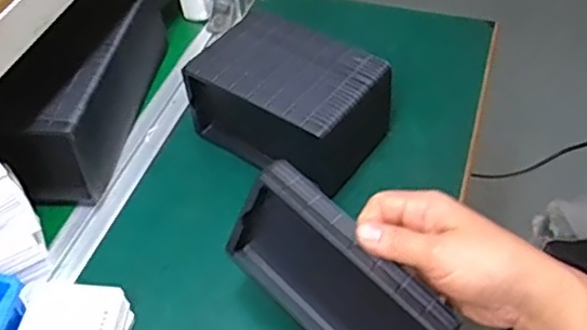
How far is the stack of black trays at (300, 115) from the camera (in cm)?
61.7
